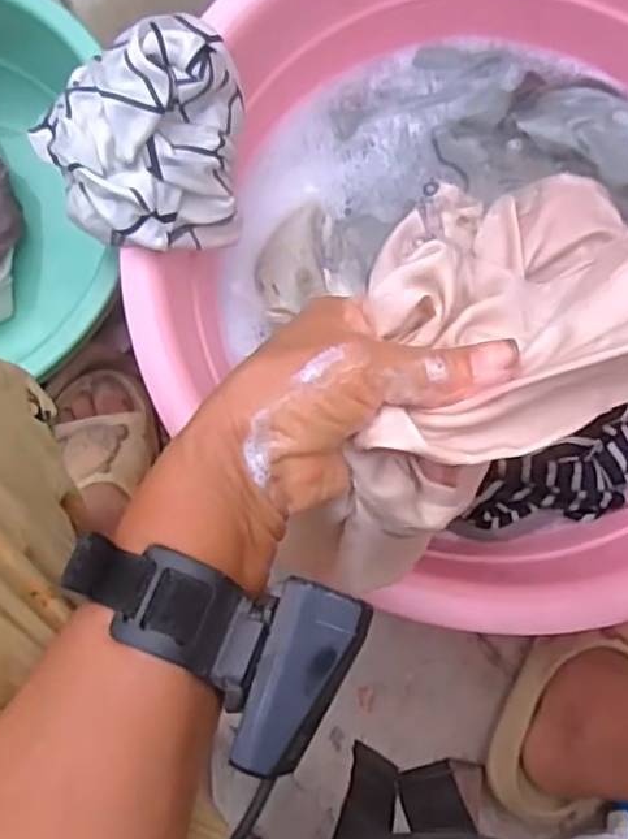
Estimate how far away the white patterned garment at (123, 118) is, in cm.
50.8
